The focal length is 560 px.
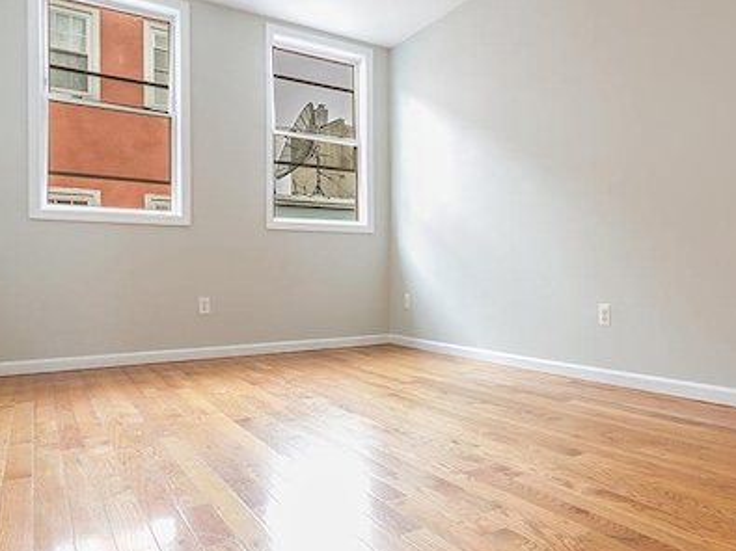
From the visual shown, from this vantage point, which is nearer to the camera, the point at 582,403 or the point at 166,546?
the point at 166,546

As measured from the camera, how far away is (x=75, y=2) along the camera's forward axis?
3703 mm

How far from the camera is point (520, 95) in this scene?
3446 mm

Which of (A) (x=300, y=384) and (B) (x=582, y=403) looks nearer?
(B) (x=582, y=403)

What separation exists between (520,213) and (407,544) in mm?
2582

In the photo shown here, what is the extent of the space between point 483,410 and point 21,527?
1698 millimetres

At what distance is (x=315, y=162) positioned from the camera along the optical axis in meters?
4.60

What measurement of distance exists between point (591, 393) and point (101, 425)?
2209mm

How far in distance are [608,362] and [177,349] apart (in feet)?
9.06

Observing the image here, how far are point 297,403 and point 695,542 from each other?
1.78 meters

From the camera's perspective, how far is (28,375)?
3.42 meters

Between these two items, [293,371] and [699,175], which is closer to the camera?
[699,175]

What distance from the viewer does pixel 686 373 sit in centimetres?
256

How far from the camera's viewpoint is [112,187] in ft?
12.4

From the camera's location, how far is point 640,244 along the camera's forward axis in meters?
2.75

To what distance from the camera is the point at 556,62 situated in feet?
10.5

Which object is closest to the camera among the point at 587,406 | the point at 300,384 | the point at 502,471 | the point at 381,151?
the point at 502,471

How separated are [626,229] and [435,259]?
163cm

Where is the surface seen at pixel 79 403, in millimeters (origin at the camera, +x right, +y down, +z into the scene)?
(-1338, 596, 2686)

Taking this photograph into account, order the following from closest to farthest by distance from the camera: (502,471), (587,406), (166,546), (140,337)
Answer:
(166,546) → (502,471) → (587,406) → (140,337)

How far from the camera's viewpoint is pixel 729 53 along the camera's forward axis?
2381 mm

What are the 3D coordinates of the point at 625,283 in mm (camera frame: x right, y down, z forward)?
(1349, 44, 2823)

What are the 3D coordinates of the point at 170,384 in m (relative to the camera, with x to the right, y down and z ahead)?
(-1.06, 0.59, 3.09)
